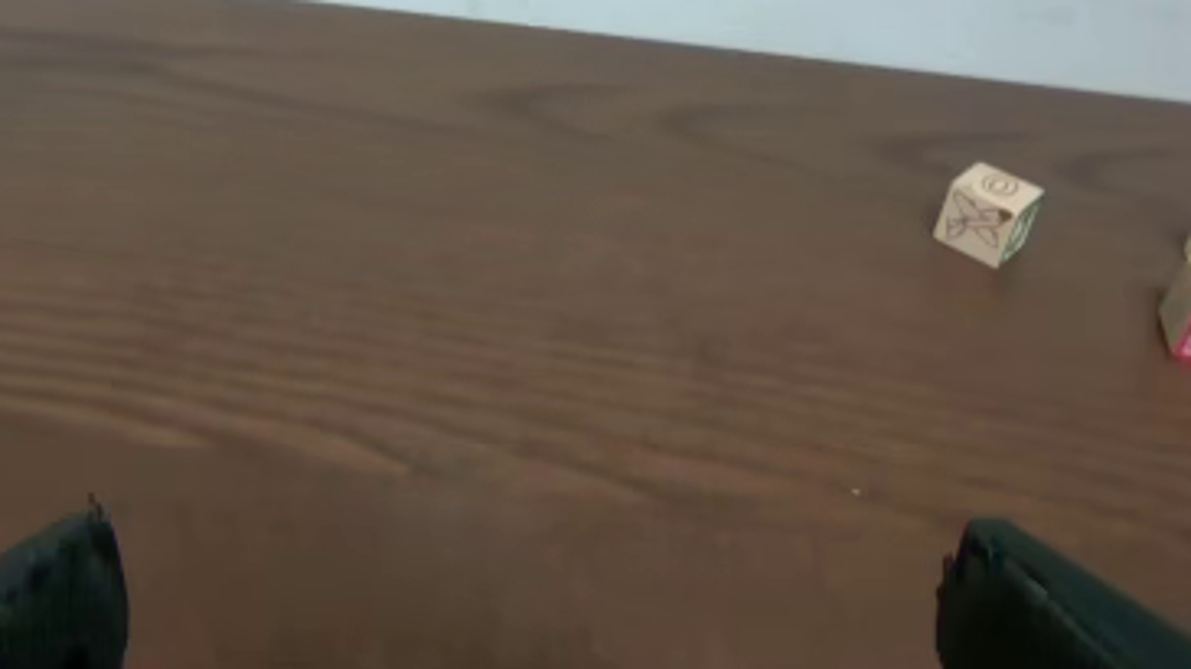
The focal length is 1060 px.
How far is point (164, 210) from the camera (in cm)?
42.2
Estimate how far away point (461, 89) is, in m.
0.53
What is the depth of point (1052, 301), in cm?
42.5
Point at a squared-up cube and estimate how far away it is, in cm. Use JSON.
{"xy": [990, 210], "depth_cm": 43.5}
